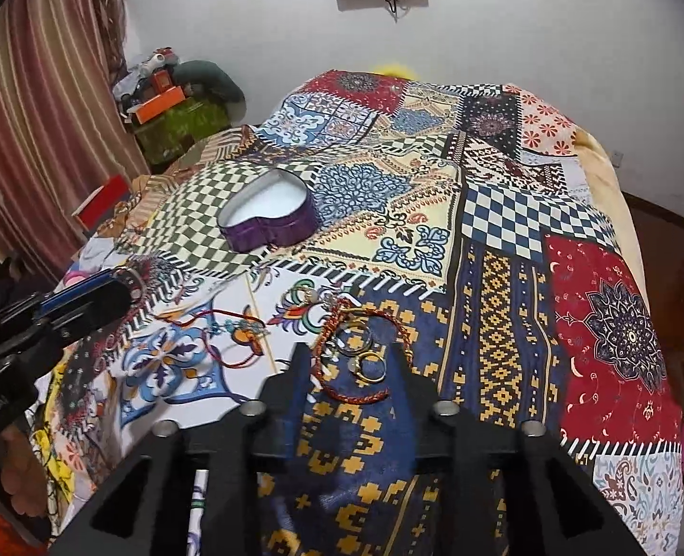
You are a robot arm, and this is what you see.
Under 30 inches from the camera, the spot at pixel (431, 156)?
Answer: Yes.
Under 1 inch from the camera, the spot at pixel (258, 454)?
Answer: No.
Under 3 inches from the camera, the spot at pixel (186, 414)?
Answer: No.
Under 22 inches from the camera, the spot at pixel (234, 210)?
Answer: Yes.
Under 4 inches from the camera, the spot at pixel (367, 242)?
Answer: No.
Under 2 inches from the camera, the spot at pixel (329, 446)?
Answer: No.
